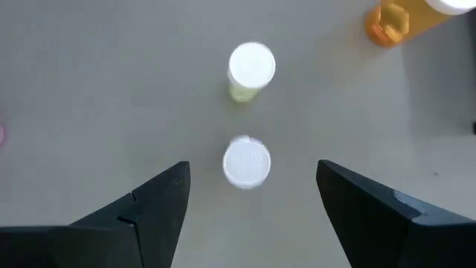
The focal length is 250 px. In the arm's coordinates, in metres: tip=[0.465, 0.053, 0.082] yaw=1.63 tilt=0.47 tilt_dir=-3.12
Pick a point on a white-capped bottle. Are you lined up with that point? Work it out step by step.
White-capped bottle: at (247, 161)
Going straight down, the gripper lands at: (262, 176)
Offset right in the image ≈ -0.008 m
Offset up in the image ≈ 0.007 m
Image right, in the arm's axes = (cos(yaw), sin(yaw)) = (cos(1.63), sin(1.63)) = (-0.059, 0.998)
Image up, in the arm's axes = (-sin(yaw), cos(yaw)) = (-0.998, -0.059)
Move = offset right × image right + offset up × image up = -0.008 × (-0.059, 0.998) + 0.007 × (-0.998, -0.059) = (-0.007, -0.008) m
New position = tip + move = (0.465, 0.053) + (-0.007, -0.008) = (0.458, 0.045) m
Length of the move = √((-0.007)² + (-0.008)²) = 0.011 m
Lined up (within 0.02 m)? 0.011 < 0.02, so yes
